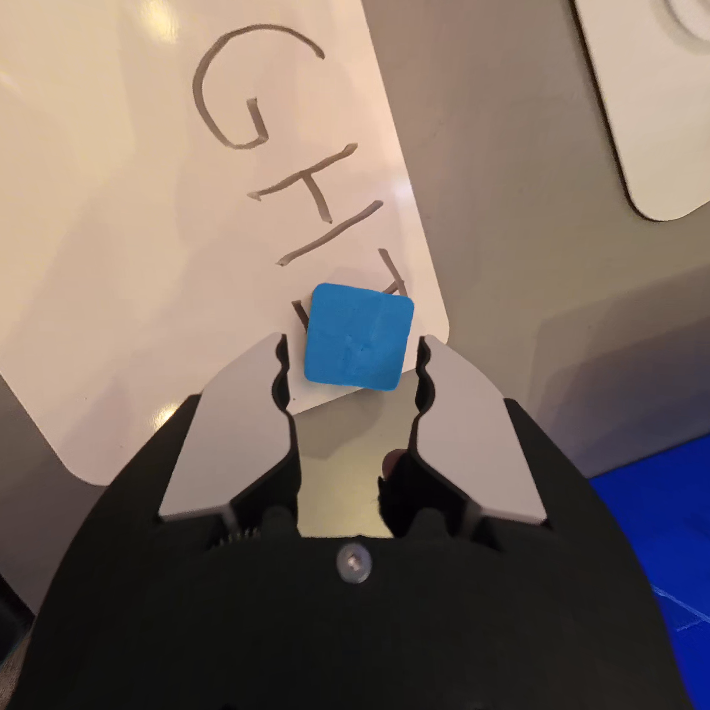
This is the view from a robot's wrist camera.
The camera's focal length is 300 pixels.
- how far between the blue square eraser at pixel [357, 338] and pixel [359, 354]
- Looks like 0.3 inches.
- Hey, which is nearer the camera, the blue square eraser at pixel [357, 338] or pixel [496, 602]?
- Pixel [496, 602] is the nearer one.
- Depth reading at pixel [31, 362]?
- The depth is 5.9 inches.
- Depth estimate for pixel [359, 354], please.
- 5.5 inches.
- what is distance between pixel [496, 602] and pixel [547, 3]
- About 9.7 inches apart.
